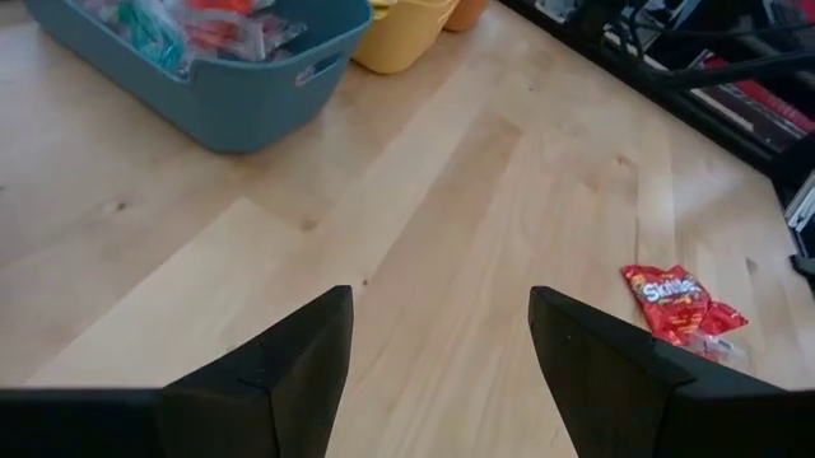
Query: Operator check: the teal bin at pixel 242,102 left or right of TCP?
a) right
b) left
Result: b
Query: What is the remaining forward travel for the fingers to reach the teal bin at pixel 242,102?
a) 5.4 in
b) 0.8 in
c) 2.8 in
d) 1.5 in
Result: a
